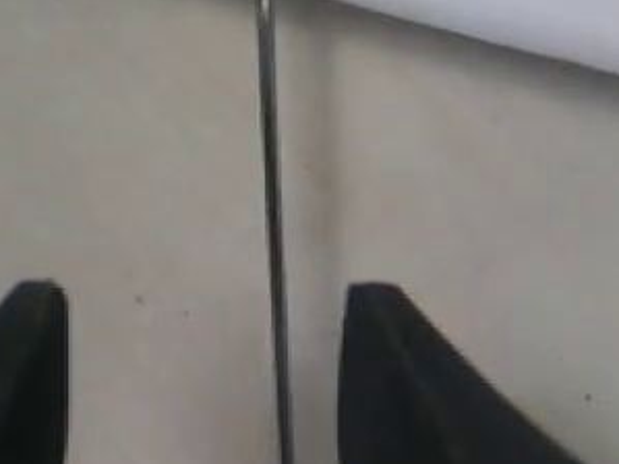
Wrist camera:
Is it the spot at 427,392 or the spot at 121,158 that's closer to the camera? Of the spot at 121,158 and the spot at 427,392, the one nearer the lens is the spot at 427,392.
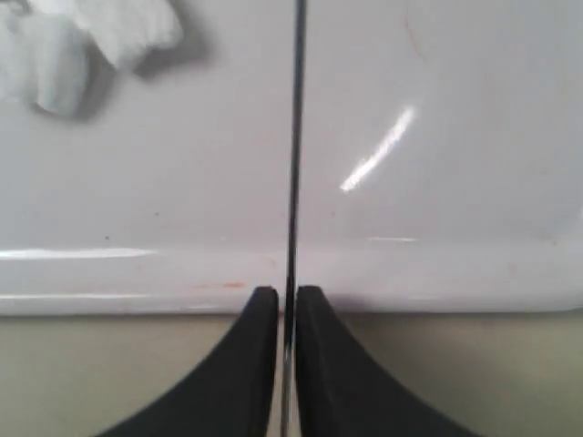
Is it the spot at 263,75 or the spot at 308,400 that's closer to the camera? Of the spot at 308,400 and the spot at 263,75, the one nearer the lens is the spot at 308,400.
